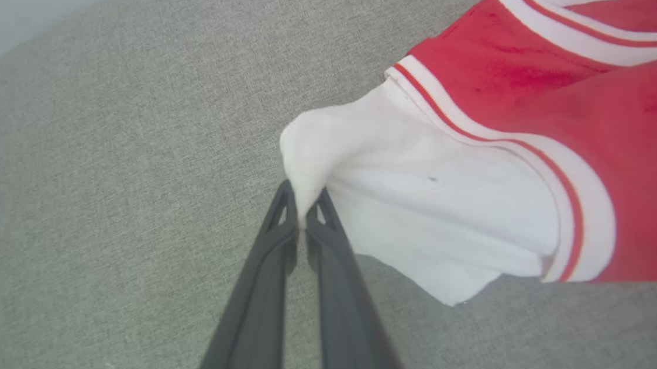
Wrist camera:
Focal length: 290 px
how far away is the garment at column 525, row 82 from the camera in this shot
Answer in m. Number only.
0.152
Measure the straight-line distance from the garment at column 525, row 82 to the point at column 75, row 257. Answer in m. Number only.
0.273
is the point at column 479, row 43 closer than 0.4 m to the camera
Yep.
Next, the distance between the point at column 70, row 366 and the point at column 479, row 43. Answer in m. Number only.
0.293
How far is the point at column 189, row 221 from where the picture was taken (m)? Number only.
0.157
